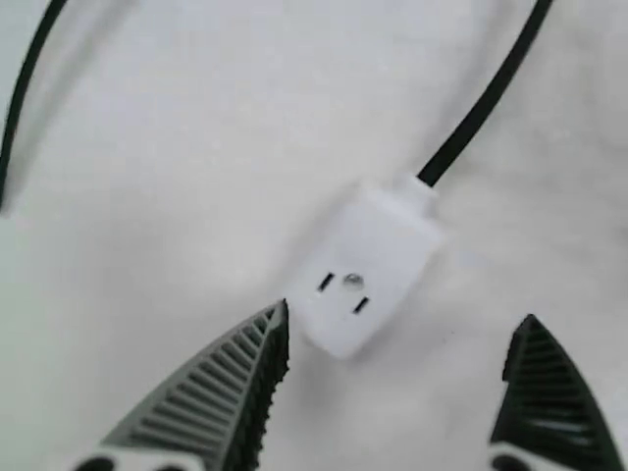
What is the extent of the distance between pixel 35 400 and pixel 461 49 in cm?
20.3

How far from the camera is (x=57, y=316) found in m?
0.165

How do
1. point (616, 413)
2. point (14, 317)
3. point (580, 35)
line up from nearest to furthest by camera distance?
point (580, 35)
point (616, 413)
point (14, 317)

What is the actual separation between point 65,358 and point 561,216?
18.1 centimetres

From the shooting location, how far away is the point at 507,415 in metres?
0.090

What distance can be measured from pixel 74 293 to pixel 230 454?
0.112 m

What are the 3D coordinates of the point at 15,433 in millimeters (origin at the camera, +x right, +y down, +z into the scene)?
(-129, 85, 189)

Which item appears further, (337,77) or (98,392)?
(98,392)

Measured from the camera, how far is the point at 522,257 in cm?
13.4

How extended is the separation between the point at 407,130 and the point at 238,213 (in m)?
0.058

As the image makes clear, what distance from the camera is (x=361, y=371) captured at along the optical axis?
0.155 m

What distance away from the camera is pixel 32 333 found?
0.170m

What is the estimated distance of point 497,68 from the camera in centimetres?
11.8

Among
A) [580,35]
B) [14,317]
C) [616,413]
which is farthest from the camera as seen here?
[14,317]

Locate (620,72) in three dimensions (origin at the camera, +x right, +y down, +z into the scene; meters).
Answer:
(0.079, -0.042, 0.115)

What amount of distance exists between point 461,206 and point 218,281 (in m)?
0.083

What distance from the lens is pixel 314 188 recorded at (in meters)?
0.136

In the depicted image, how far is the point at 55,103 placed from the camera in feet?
0.456

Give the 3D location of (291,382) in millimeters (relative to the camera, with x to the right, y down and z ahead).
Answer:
(-8, 53, 160)

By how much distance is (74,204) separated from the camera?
0.490 ft

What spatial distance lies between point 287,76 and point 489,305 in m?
0.093

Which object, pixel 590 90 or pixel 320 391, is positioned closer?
pixel 590 90

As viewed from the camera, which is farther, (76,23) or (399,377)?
(399,377)
